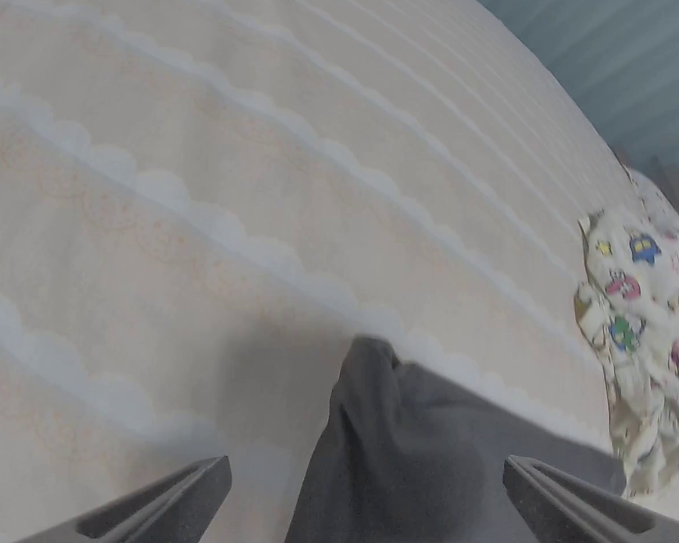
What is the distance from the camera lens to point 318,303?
0.128 metres

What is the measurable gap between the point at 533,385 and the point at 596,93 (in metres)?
1.578

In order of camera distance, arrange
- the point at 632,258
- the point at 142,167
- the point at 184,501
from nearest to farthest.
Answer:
1. the point at 184,501
2. the point at 142,167
3. the point at 632,258

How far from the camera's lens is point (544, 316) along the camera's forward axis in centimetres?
20.9

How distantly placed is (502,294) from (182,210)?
197mm

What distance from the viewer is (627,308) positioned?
24.2 cm

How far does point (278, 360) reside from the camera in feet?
0.367

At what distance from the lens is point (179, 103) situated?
13.5 centimetres

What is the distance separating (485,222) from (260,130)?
16.5cm

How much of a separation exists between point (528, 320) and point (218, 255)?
21.0 centimetres

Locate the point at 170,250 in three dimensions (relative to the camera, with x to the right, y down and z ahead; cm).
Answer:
(-6.6, -1.0, 11.0)

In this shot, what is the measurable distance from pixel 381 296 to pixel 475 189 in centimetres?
13.9

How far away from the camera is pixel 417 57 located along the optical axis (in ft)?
0.893

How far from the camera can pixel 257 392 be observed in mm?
104

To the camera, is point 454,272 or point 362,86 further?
point 362,86

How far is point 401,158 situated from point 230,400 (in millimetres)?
172

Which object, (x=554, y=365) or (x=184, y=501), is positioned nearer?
(x=184, y=501)

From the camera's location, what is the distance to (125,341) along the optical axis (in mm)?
91

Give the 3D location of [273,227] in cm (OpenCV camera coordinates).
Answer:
(-2.9, -2.0, 13.3)

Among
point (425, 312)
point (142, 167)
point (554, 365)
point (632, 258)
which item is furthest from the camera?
point (632, 258)

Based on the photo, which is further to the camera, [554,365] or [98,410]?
[554,365]

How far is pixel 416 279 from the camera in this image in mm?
158

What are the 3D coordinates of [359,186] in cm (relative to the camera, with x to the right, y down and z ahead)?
(1.0, -4.7, 16.4)
